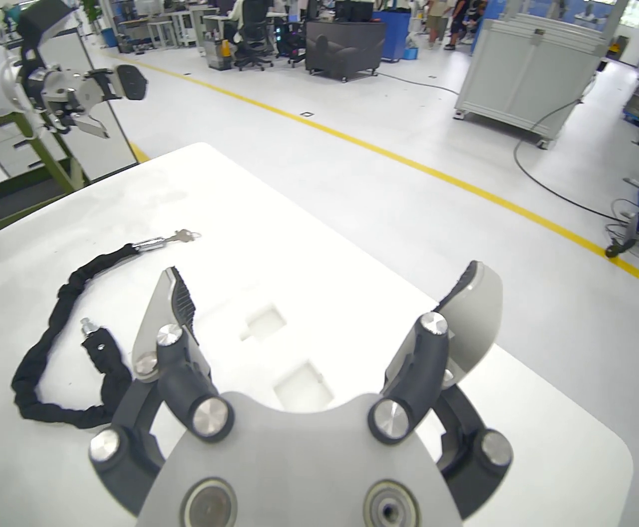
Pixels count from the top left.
[request] What's the camera depth reading for the spot at (136, 28) in meters?
[reply] The depth is 4.47 metres.
[request] What's the camera depth reading for the spot at (474, 11) in meters?
[reply] The depth is 4.04 metres.
[request] What's the camera depth reading for the spot at (85, 345) in meters?
[reply] The depth is 0.30 metres.
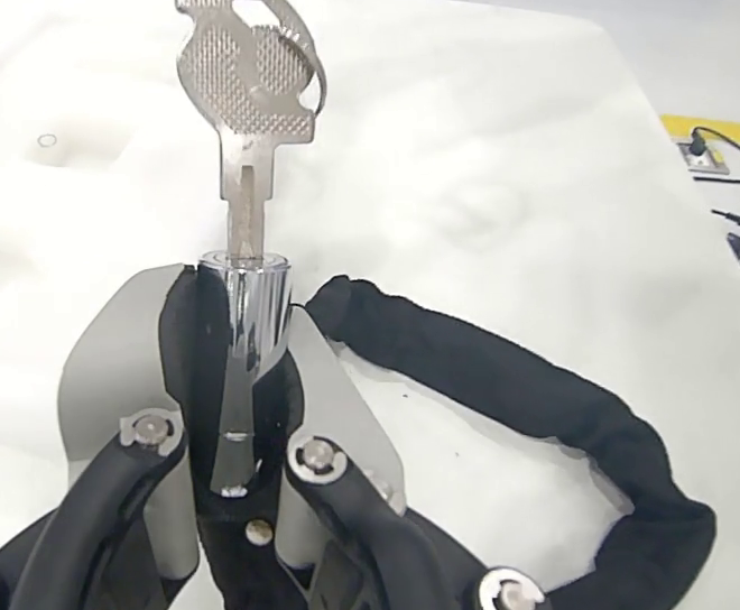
[request] What's the camera depth reading for the spot at (57, 283) in meters?
[reply] The depth is 0.21 metres.
[request] What's the camera depth reading for the spot at (345, 537) in meters?
[reply] The depth is 0.08 metres.
[request] What's the camera depth reading for the spot at (253, 527) in meters?
[reply] The depth is 0.10 metres.
